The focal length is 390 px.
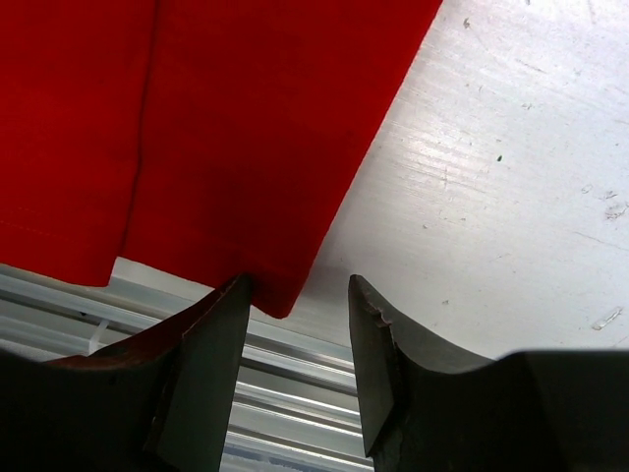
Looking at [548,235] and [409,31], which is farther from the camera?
[548,235]

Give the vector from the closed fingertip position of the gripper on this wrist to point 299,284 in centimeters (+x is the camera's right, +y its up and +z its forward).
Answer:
(0.0, 0.0, 0.2)

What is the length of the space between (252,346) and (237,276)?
0.056m

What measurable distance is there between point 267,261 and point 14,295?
12.8 cm

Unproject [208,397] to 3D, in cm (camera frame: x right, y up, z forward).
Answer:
(-2.6, -3.9, 9.5)

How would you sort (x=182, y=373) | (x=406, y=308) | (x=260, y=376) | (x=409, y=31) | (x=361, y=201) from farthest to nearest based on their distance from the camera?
(x=260, y=376)
(x=406, y=308)
(x=361, y=201)
(x=409, y=31)
(x=182, y=373)

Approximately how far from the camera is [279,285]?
151 mm

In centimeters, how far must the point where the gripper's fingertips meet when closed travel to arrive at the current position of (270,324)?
3.5

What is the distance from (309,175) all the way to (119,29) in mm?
70

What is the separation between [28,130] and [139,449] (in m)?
0.113

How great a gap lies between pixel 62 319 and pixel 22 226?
2.63 inches

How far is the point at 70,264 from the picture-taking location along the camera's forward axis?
0.138 meters

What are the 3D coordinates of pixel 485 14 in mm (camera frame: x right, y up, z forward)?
(47, 63, 106)

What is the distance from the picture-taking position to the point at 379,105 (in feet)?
0.386

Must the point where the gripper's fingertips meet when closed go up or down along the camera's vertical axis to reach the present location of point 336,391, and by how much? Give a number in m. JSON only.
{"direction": "down", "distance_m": 0.060}

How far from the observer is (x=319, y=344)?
178mm

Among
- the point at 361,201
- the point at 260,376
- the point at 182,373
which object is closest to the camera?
the point at 182,373

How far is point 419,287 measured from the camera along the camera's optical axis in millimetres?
157

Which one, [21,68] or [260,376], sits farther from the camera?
[260,376]

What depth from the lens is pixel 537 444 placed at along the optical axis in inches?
1.34

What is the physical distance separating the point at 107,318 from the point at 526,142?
188mm

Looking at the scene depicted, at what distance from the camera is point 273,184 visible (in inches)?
5.18

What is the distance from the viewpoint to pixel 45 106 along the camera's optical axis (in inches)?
4.79

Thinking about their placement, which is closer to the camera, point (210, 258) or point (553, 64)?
point (553, 64)

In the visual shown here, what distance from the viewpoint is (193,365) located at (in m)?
0.082

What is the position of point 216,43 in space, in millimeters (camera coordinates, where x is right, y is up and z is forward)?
(-28, 57, 110)

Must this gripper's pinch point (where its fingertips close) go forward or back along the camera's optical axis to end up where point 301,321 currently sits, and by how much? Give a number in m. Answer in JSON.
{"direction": "forward", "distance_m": 0.021}
